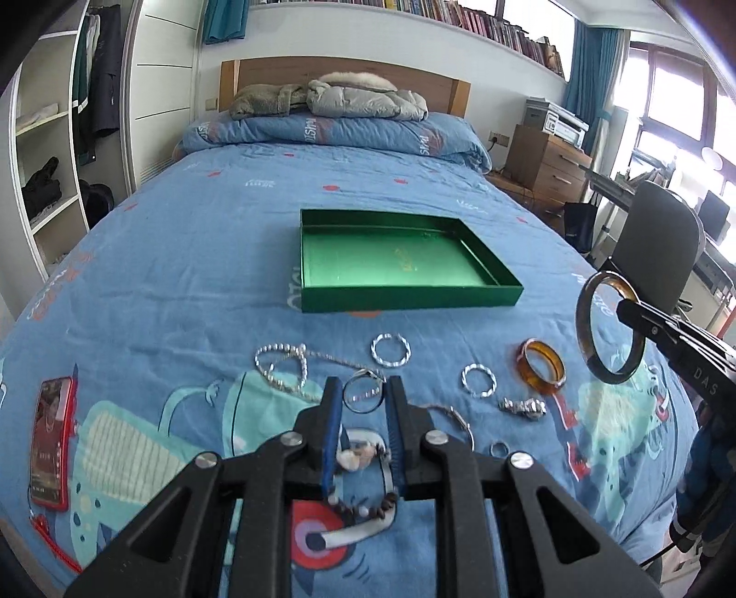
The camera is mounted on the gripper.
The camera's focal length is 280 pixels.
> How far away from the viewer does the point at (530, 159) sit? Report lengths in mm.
1451mm, roughly.
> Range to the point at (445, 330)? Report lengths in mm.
It's about 314mm away.
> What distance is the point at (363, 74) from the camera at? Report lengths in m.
Somewhere near 1.068m.
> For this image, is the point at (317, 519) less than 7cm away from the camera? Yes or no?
No.
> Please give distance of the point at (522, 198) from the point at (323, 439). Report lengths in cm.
About 191.2cm apart.
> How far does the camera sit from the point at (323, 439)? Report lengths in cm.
Its depth is about 7.6cm.
